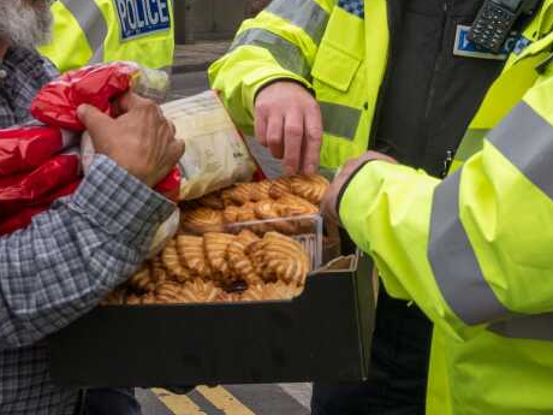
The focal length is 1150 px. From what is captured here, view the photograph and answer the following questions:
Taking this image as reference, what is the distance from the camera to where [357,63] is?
2.84m

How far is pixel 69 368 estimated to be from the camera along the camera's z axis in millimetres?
2044

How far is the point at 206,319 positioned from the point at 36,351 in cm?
39

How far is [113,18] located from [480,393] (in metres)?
1.79

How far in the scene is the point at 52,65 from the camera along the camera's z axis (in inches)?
95.6

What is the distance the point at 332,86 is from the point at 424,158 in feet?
0.98

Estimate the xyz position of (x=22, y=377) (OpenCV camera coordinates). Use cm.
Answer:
(-46, 30, 215)

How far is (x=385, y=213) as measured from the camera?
181 centimetres

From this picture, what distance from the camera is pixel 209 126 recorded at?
7.44ft

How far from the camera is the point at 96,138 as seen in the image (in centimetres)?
197

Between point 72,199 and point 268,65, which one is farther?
point 268,65

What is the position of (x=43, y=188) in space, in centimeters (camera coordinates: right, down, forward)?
(-39, -3, 199)

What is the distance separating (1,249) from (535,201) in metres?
0.91

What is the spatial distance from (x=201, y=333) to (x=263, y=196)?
1.27ft

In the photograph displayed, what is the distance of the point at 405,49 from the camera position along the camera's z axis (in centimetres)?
280

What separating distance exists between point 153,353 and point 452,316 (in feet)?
1.87

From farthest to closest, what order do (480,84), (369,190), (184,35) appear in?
1. (184,35)
2. (480,84)
3. (369,190)

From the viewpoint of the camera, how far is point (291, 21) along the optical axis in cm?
299

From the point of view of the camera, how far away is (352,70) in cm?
284

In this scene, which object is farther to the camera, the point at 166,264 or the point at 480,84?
the point at 480,84

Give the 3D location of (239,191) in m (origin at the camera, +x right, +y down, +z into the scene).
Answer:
(-0.07, -0.03, 2.31)

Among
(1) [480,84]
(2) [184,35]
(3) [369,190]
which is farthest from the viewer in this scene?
(2) [184,35]
